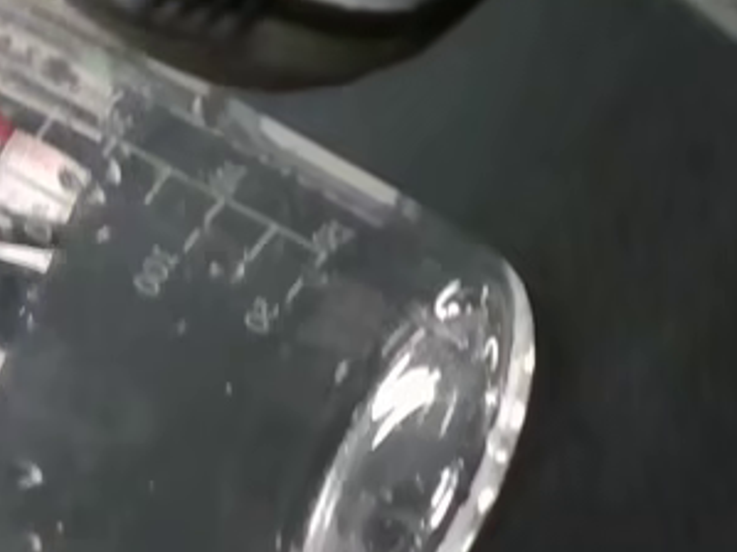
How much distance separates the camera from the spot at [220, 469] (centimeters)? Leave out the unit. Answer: 17.6
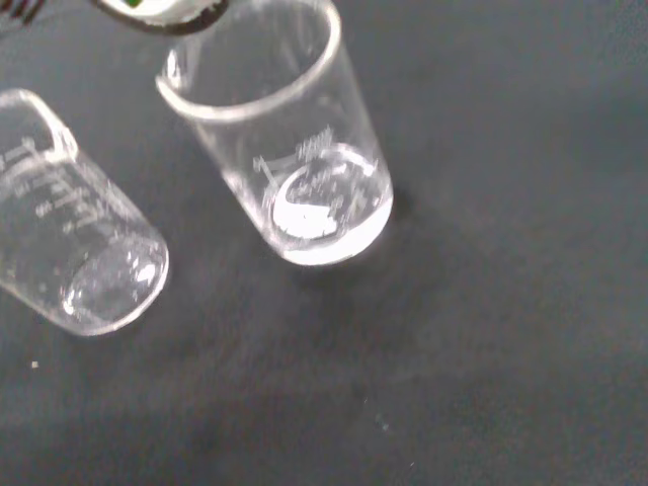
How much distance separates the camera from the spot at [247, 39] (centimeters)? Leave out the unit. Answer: 24.8
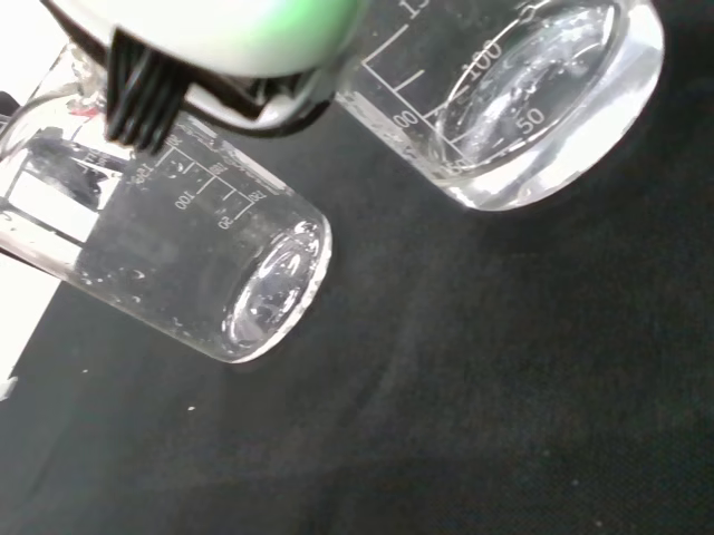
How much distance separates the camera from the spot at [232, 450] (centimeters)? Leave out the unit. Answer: 20.0
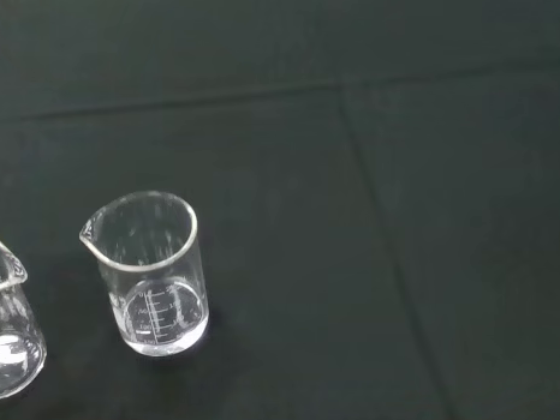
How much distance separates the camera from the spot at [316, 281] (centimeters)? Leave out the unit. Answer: 54.1
